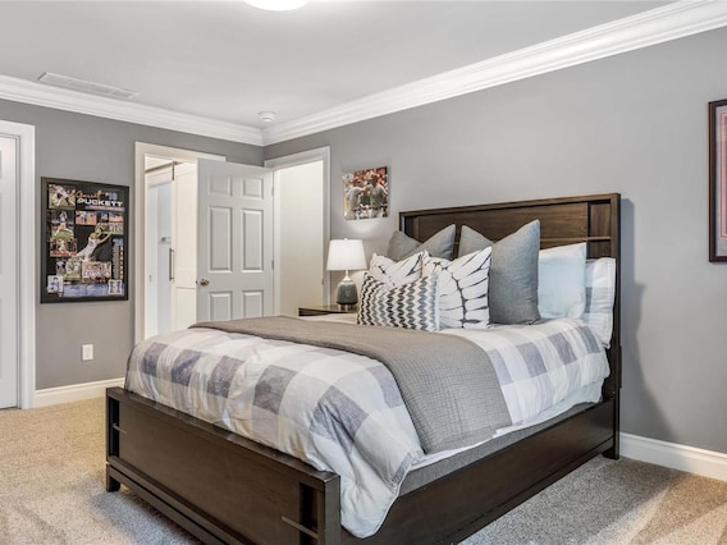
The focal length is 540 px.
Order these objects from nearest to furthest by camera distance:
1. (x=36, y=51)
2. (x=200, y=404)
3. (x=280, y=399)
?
(x=280, y=399) < (x=200, y=404) < (x=36, y=51)

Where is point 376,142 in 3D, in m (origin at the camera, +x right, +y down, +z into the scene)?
(0.10, -1.00, 4.18)

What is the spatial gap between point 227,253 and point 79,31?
7.11 feet

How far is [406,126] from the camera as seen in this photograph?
13.1ft

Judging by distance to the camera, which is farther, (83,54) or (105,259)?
(105,259)

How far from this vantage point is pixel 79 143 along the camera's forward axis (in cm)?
410

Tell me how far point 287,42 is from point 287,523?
2.57m

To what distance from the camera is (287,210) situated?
5.36m

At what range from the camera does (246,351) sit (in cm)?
199

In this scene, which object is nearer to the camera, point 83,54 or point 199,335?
point 199,335

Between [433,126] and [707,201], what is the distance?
5.91 feet

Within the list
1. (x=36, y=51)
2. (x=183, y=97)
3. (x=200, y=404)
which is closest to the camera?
(x=200, y=404)

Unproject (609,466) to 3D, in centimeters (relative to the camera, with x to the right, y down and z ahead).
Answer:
(126, 99, 278)

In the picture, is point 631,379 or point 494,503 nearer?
point 494,503

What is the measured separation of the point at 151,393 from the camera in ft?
7.52

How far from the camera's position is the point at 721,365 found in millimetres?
2608

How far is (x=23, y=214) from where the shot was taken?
3.84 m

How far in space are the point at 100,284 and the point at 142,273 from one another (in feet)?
1.07

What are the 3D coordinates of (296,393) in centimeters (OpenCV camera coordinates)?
(-20, 37, 165)

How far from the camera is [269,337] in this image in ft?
7.28

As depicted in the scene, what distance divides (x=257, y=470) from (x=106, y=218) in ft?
10.6

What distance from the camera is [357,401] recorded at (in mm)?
1582

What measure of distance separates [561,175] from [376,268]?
1.21m
